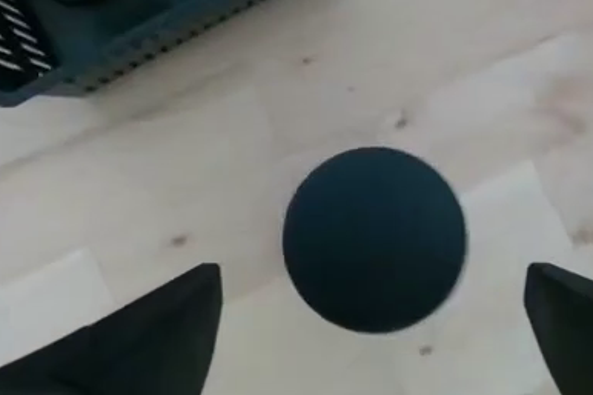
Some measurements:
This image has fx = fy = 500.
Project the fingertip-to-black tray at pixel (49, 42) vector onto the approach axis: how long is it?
13.0 cm

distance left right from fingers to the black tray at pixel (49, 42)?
13.2 cm left

